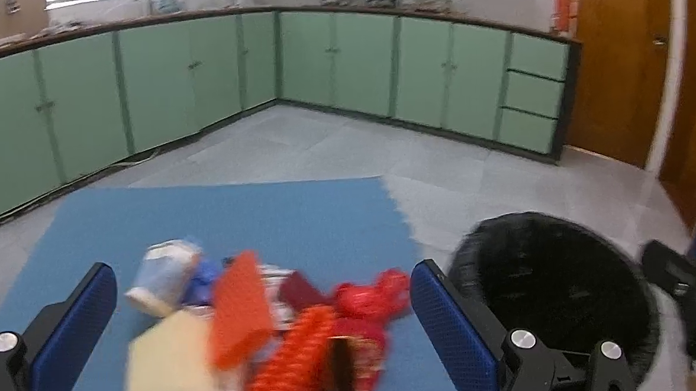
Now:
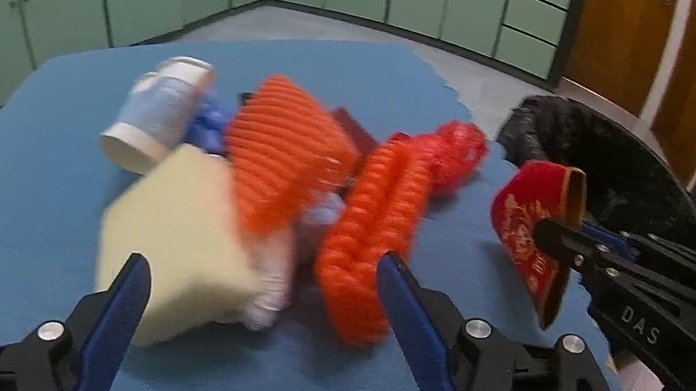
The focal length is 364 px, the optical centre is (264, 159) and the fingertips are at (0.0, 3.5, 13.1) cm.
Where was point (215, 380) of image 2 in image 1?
out of view
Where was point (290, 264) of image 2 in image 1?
[242, 384]
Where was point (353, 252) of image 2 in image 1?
[270, 382]
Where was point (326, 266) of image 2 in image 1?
[255, 389]
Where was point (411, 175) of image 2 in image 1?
[319, 334]
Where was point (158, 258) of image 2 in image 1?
[157, 381]
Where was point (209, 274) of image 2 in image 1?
out of view
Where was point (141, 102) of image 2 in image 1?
[151, 273]
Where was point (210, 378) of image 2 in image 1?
out of view
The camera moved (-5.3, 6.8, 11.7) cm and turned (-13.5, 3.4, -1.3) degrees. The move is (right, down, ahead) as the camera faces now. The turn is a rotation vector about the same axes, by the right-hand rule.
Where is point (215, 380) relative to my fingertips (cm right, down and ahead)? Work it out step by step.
Same point in image 1: out of view, so can't triangulate
Estimated depth ≈ 16.1 cm
Right of the camera ≈ -2.5 cm
Down from the camera ≈ 11.4 cm
From the fingertips = (right, down, depth) - fingertips = (-2.5, 11.4, 16.1) - (0.0, 3.5, 13.1) = (-2.5, 7.9, 3.0) cm
If I closed now, would that point be between the fingertips? no
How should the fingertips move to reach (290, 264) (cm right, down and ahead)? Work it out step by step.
Same point in image 1: (242, 384)
Lens distortion: too large to triangulate
Estimated depth ≈ 18.1 cm
Right of the camera ≈ 1.3 cm
Down from the camera ≈ 5.4 cm
From the fingertips = (right, down, depth) - fingertips = (1.3, 5.4, 18.1) - (0.0, 3.5, 13.1) = (1.3, 1.9, 5.0) cm
If I closed now, would that point be between the fingertips? no
